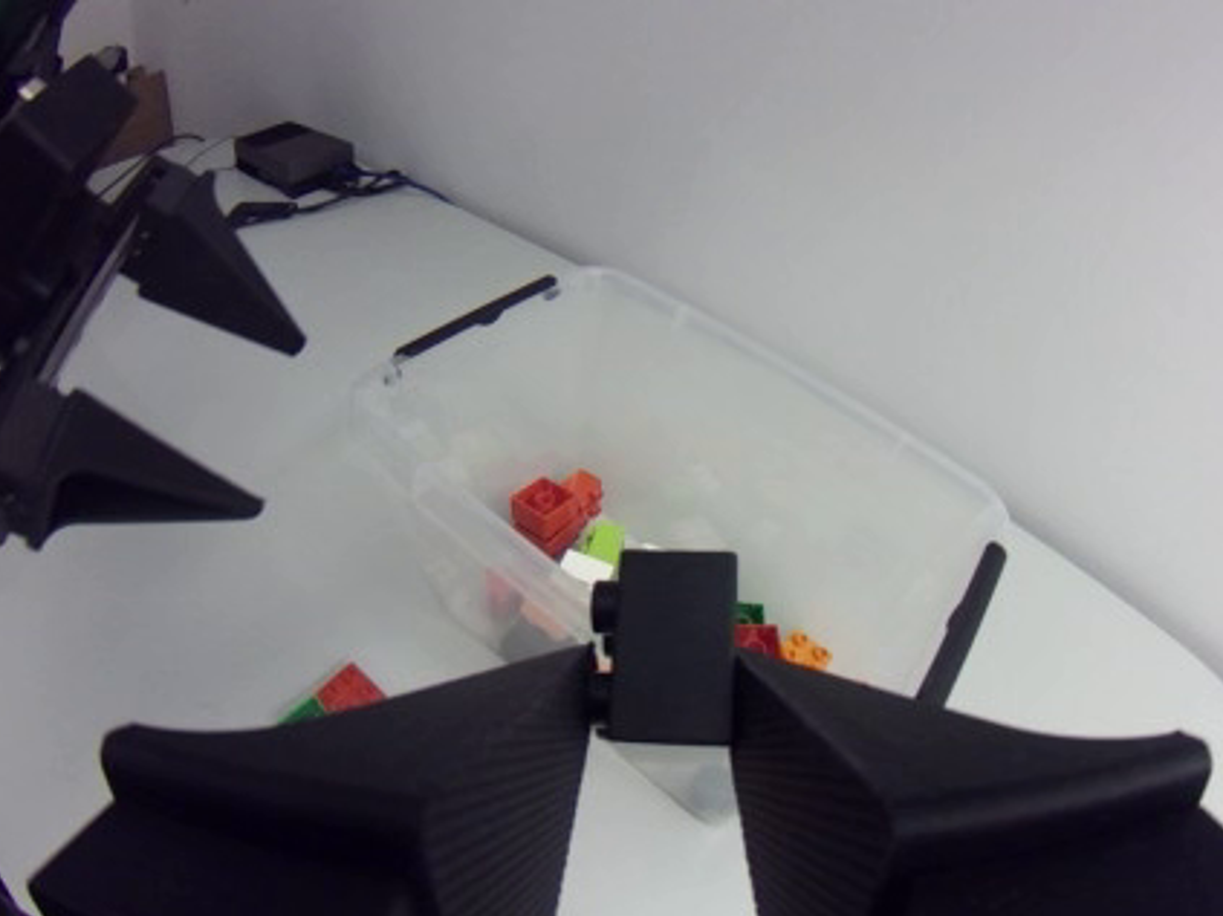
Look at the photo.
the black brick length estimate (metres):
0.030
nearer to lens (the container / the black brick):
black brick
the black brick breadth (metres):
0.020
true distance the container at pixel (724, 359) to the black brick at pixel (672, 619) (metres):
0.275
